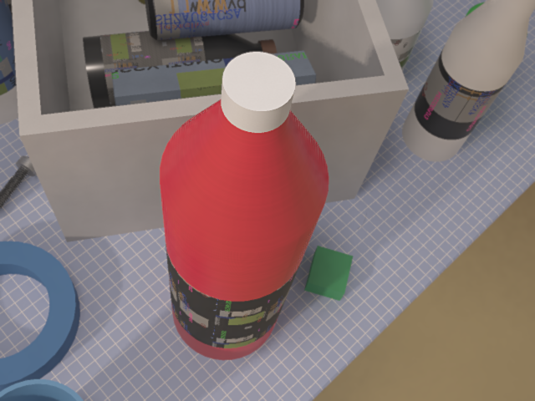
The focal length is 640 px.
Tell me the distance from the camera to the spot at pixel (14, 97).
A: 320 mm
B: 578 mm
B
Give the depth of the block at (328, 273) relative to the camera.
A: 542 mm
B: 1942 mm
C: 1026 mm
A
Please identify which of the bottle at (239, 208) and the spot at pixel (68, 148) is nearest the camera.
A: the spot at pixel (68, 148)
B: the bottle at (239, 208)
B
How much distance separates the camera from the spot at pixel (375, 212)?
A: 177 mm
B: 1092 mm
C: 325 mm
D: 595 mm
D
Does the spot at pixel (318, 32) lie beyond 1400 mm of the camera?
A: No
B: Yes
A
